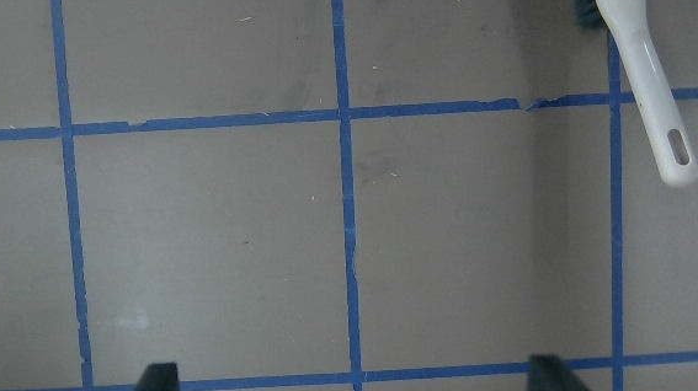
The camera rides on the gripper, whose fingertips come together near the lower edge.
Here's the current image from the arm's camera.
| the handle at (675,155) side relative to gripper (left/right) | right |
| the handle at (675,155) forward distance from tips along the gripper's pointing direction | 0.265 metres |
